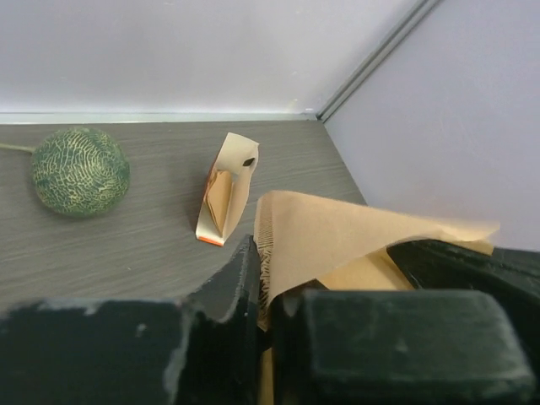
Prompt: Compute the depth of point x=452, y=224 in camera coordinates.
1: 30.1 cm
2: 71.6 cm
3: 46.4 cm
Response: 2

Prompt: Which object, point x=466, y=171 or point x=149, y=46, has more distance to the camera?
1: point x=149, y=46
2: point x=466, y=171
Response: 2

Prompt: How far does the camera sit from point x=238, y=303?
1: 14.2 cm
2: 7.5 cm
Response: 2

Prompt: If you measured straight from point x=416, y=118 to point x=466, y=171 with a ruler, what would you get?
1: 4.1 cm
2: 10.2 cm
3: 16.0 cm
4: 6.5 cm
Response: 3

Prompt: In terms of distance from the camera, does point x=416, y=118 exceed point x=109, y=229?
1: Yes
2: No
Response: 1

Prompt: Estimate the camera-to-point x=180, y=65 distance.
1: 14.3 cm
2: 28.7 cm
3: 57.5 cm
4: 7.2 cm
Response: 3

